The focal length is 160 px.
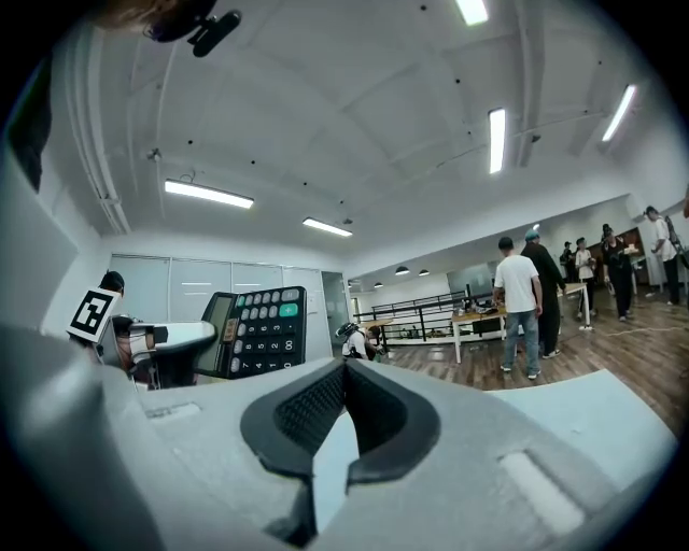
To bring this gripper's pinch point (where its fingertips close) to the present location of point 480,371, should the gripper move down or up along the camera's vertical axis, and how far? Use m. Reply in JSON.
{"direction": "down", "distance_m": 1.245}

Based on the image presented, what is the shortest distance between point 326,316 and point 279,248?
210.7 cm

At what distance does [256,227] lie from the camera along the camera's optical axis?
10.695ft

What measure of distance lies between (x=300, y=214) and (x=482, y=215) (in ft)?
13.851

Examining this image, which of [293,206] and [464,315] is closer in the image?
[464,315]

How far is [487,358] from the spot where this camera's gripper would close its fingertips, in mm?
3096

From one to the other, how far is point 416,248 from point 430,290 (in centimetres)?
498.8

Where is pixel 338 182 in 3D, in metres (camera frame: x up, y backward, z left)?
(1.941, -3.069, 0.173)

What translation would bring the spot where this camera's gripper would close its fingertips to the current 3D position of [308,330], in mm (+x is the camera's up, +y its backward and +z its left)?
(-1230, -3535, 896)

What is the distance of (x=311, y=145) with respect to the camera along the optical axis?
2.152 m

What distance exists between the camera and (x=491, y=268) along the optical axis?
7.079 m

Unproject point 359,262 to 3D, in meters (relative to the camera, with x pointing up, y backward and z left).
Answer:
(0.440, -4.954, -0.372)

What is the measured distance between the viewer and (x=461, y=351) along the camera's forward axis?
252.9 centimetres

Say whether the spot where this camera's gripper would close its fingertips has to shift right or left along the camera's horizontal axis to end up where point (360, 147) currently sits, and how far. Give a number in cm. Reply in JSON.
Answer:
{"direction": "right", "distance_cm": 22.9}

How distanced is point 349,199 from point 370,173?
2.857ft

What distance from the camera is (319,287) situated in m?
4.215

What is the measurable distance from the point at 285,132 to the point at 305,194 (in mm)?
1391

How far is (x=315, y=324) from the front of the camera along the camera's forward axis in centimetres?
384.4

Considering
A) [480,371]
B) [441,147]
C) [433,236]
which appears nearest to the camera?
[480,371]

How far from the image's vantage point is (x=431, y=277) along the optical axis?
798.8 cm

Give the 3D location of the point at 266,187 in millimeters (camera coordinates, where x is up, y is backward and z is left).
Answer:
(1713, -2719, 1554)

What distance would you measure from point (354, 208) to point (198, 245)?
357.4cm

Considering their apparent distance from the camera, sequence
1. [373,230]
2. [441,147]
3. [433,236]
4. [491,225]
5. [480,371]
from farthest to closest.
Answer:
[373,230] > [433,236] > [491,225] > [441,147] > [480,371]

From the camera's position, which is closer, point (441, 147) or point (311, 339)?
point (441, 147)

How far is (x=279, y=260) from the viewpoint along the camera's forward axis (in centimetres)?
353.6

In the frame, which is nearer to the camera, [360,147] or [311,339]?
[360,147]

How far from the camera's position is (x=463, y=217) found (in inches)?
122.84
